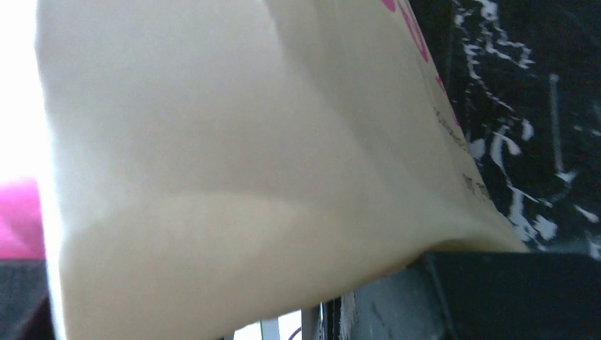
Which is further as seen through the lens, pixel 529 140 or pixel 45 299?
pixel 529 140

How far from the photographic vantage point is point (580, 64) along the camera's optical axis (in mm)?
70

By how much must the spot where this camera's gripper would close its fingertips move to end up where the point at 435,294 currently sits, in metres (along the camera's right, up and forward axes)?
(0.022, 0.005, -0.118)

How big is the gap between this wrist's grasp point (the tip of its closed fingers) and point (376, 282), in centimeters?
10.6

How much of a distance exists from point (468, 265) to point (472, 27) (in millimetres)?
95

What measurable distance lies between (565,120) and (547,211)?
2.9 centimetres

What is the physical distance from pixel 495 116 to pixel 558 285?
0.08 meters

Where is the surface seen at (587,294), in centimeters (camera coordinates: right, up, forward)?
(2.9, -1.2, 3.1)

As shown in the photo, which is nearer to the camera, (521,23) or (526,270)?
(526,270)

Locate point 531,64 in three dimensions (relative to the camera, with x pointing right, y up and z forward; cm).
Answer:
(6.2, 2.9, 8.2)

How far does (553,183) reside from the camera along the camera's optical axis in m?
0.09

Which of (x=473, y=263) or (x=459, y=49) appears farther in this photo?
(x=459, y=49)

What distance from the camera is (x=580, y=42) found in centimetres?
6.9

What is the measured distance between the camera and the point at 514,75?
0.289ft

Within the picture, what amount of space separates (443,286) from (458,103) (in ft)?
0.34

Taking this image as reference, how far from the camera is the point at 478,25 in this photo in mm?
96

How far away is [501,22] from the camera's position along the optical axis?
87mm

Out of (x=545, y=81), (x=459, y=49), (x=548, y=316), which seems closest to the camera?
(x=548, y=316)

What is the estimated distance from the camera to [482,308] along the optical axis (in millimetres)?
30

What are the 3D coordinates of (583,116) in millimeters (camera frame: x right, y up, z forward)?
(68, 14, 73)

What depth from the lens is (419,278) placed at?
3.5 cm

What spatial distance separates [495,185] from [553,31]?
0.175 feet

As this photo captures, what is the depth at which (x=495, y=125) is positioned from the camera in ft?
0.33

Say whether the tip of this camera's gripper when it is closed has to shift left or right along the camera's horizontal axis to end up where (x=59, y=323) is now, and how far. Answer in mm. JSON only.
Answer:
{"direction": "left", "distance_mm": 19}

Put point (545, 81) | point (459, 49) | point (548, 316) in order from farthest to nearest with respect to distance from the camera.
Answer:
point (459, 49) > point (545, 81) > point (548, 316)
